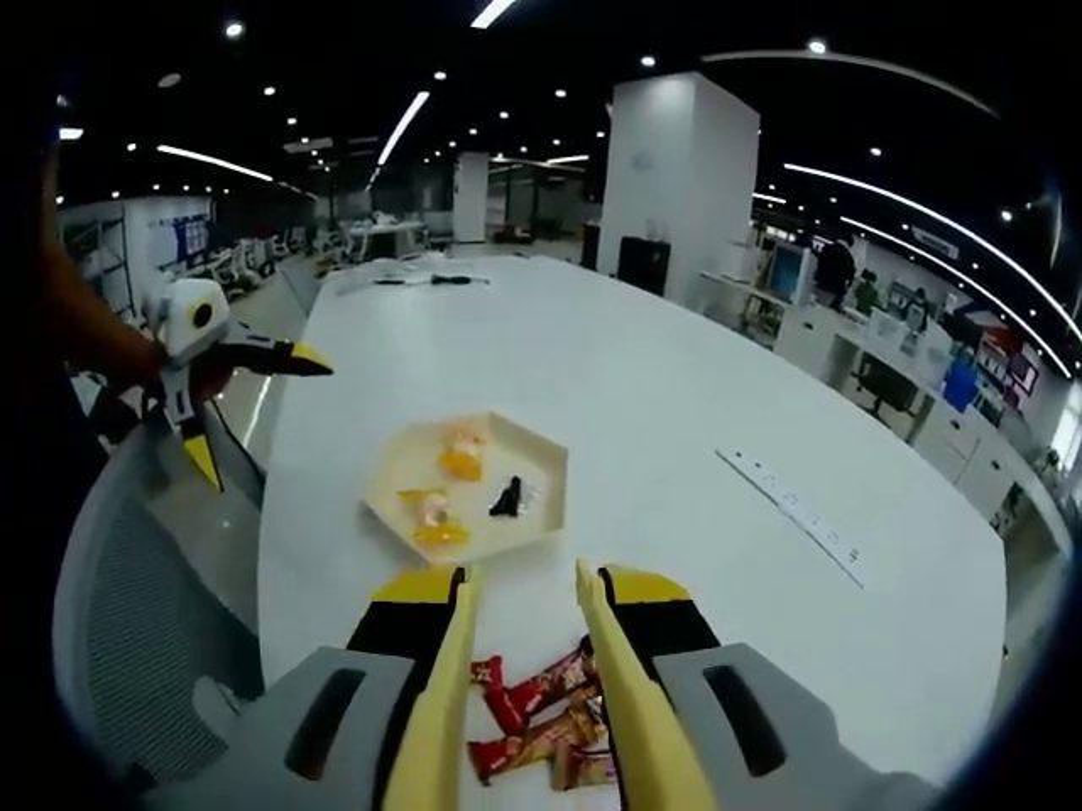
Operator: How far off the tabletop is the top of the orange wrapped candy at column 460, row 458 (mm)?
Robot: About 35 mm.
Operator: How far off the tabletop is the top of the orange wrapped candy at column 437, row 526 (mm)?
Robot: About 31 mm.
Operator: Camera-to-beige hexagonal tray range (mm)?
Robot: About 392 mm.
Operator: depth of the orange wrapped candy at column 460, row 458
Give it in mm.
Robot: About 377 mm.
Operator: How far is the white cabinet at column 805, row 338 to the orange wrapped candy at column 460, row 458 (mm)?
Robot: About 2273 mm.
